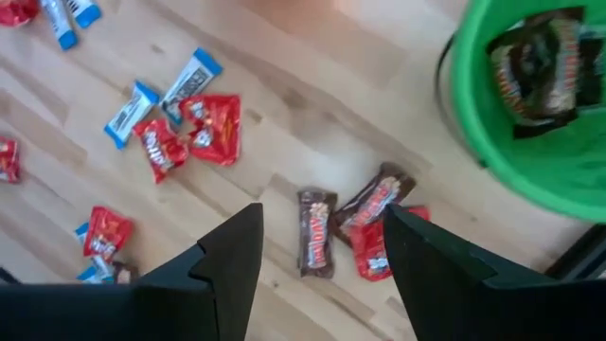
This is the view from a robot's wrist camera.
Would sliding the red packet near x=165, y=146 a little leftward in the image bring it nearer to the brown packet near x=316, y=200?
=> no
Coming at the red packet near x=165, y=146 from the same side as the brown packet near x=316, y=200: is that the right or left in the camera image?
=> right
